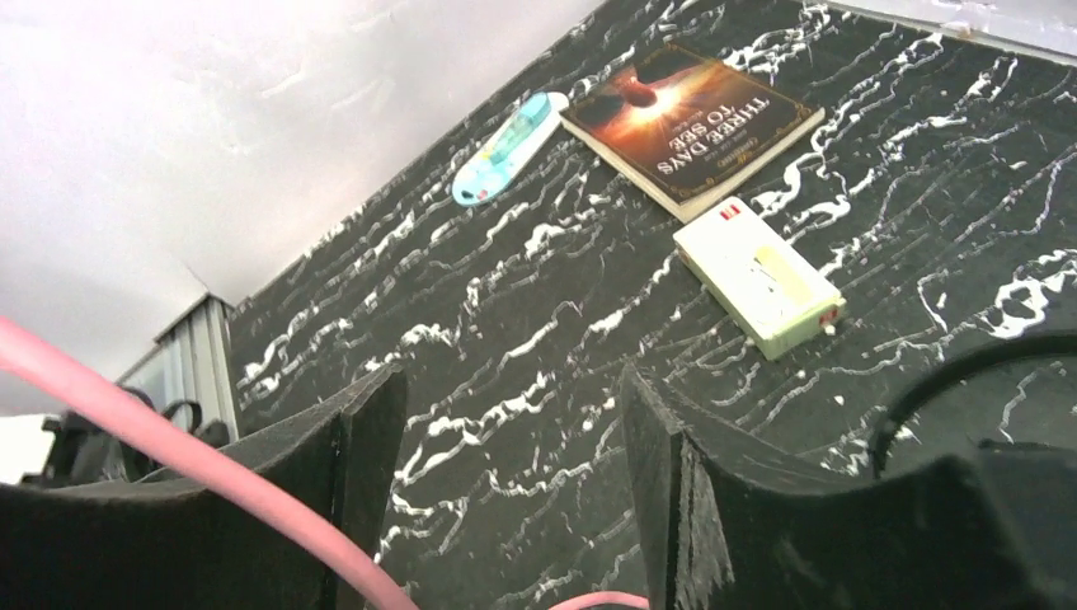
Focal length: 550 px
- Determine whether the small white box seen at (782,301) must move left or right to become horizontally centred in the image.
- Left
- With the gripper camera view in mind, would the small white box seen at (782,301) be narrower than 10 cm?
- Yes
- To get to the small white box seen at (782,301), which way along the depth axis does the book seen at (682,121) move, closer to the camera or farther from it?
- Closer
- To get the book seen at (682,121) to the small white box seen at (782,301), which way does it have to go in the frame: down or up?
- Down
